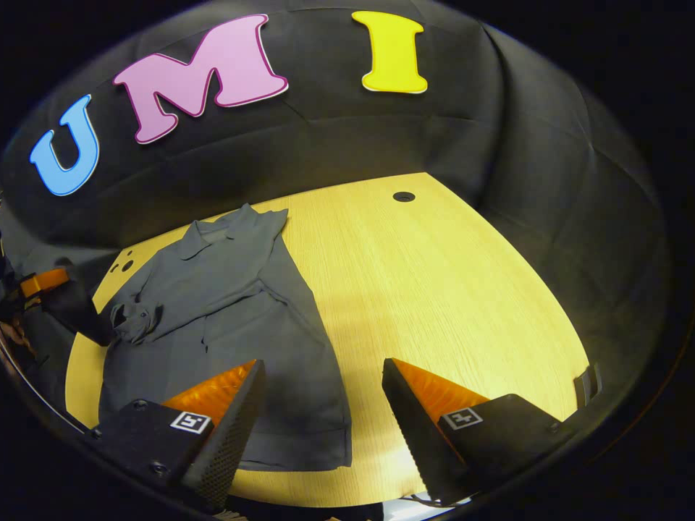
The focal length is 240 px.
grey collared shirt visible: YES
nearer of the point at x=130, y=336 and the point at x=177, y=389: the point at x=177, y=389
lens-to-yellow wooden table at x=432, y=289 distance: 32.6 centimeters
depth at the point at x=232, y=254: 43.7 centimeters
